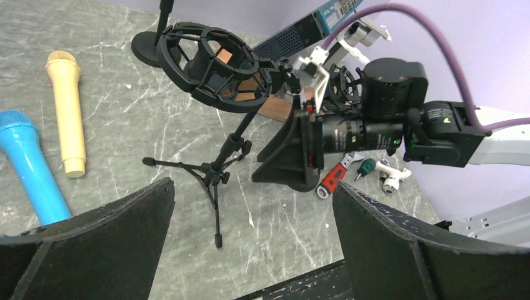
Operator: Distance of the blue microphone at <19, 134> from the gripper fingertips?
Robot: 0.403 meters.
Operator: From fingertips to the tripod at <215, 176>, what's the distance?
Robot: 0.315 meters.
